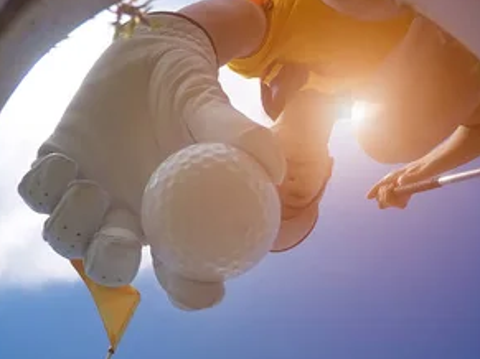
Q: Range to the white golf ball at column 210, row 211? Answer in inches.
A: 10.7 in
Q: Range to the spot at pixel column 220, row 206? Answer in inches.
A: 10.7 in
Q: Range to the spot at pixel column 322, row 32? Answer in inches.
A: 15.4 in
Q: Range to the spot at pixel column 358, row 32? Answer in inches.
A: 15.3 in
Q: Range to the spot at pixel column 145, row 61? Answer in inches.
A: 13.5 in
